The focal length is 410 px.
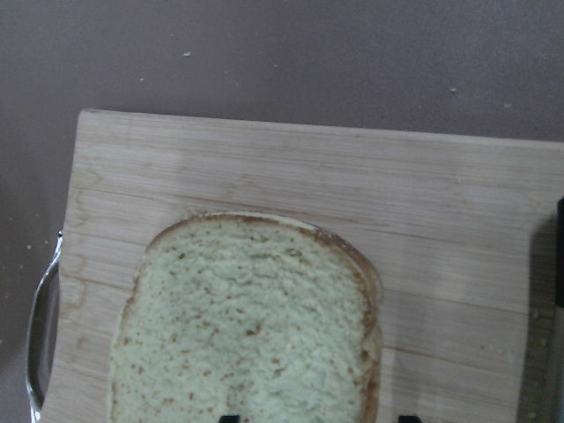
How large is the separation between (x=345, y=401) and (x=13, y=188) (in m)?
0.222

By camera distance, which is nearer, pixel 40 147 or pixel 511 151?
pixel 511 151

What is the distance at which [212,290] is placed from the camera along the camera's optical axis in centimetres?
16.0

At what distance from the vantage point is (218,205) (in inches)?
7.31

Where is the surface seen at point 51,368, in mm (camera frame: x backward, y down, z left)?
(-225, 88, 128)

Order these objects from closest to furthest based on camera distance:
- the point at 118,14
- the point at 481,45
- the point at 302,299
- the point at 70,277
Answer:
the point at 302,299
the point at 481,45
the point at 70,277
the point at 118,14

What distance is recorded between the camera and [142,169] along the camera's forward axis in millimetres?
197

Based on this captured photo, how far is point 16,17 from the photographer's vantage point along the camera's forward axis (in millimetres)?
248

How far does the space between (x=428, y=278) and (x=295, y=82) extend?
0.355 feet

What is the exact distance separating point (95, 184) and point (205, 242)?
0.079 metres

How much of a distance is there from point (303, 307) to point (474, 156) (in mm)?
88

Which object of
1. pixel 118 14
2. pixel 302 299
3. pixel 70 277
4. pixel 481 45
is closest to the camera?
pixel 302 299

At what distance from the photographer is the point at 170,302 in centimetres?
16.6

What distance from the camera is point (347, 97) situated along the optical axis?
7.44 inches

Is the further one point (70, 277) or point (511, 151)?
point (70, 277)

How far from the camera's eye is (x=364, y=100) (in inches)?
7.35

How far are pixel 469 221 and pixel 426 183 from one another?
0.86 inches

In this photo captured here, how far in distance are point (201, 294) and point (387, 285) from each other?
7.5 cm

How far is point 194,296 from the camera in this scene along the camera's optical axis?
0.533 feet

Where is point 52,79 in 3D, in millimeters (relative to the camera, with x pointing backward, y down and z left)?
(-238, -76, 135)

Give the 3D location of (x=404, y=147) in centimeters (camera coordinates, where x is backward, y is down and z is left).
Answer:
(-16.5, -2.5, -4.9)

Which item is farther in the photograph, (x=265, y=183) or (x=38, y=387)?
(x=38, y=387)

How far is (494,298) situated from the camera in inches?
6.06
